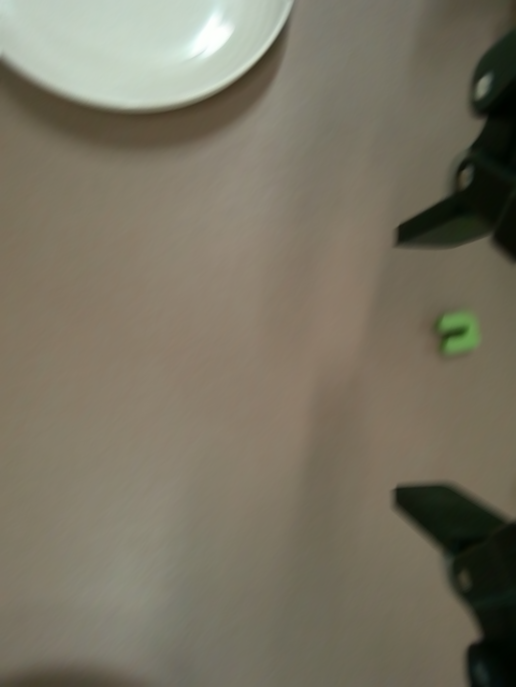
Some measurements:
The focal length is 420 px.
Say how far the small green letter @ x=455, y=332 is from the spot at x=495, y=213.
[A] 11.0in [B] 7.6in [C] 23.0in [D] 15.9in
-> B
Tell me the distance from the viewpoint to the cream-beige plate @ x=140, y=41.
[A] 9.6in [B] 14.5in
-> A
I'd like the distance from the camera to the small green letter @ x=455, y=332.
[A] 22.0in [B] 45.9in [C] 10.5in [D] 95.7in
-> C
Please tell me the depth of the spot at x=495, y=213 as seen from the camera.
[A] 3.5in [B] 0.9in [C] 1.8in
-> A
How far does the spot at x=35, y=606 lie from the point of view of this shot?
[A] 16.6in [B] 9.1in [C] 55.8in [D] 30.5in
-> B
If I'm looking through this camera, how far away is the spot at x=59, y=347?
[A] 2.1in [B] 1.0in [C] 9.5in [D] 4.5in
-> C
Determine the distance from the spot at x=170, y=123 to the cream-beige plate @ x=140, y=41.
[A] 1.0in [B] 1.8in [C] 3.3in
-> B
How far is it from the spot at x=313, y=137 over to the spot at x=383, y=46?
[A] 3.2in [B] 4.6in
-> A
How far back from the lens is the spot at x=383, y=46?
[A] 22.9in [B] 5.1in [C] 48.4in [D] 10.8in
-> D
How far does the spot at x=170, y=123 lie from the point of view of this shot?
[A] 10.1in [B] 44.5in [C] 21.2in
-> A
